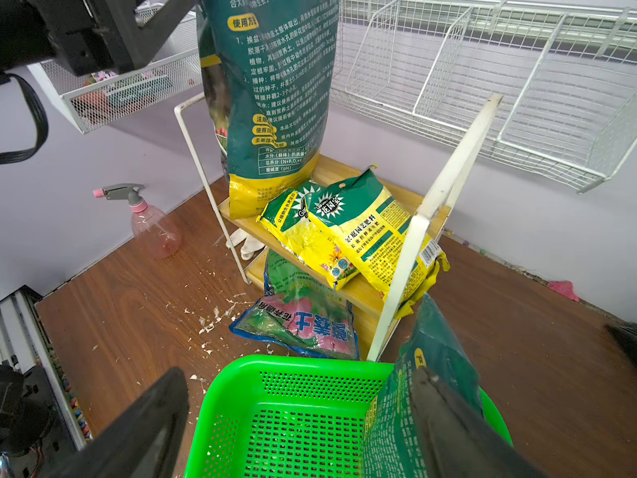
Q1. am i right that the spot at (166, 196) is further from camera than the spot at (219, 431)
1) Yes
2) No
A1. 1

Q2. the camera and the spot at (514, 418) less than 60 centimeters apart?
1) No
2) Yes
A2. 2

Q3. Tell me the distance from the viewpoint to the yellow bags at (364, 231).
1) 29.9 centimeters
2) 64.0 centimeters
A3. 1

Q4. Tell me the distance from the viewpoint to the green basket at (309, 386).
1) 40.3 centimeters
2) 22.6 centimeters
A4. 1

